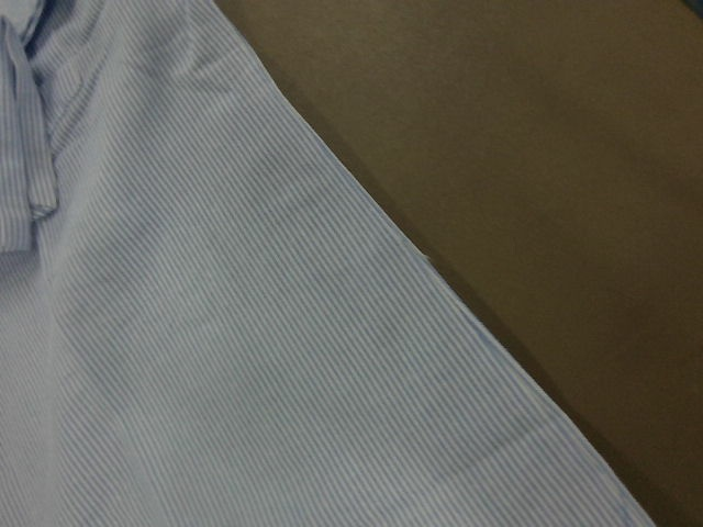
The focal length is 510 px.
- Could you estimate how far pixel (410, 404) is from the camera (cm)? Return JSON.
- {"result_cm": 20}
- Is it pixel (64, 458) or pixel (467, 99) that's closer to the camera? Return JSON.
- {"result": "pixel (467, 99)"}
- How much distance separates the camera from pixel (148, 428) (cm)? Return JSON.
- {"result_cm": 23}
- What is the distance between the camera and pixel (8, 111) (cm)? Return JSON.
- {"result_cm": 26}
- Tell me how far it is between pixel (467, 99) and pixel (8, 111). Use cm. Return JSON.
- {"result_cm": 23}
- Which one is more distant from the lens: pixel (278, 168) or pixel (538, 396)? Return JSON.
- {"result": "pixel (278, 168)"}
